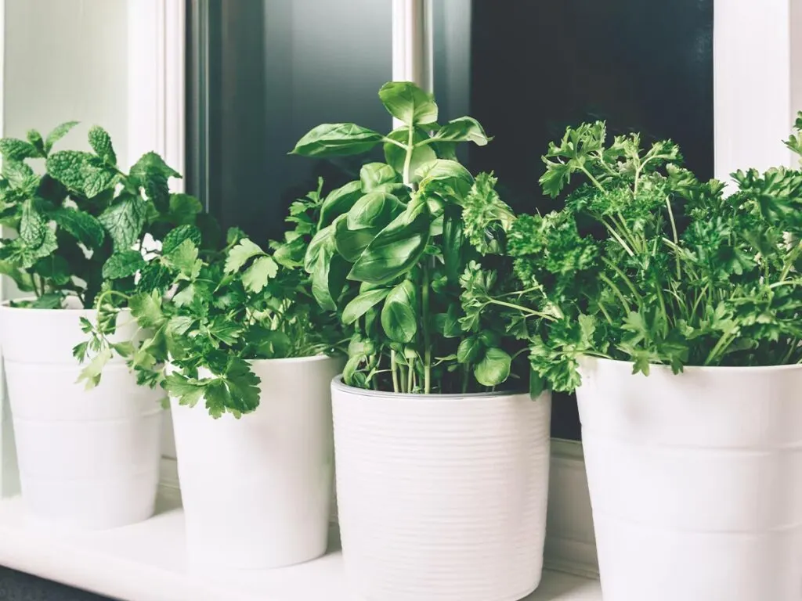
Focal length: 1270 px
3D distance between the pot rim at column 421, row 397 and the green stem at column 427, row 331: 4.2 cm
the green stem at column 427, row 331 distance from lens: 70.0 cm
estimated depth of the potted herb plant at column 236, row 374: 72.5 cm
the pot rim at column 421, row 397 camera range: 67.8 cm
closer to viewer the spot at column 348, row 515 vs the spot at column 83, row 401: the spot at column 348, row 515
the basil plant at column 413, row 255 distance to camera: 66.5 cm
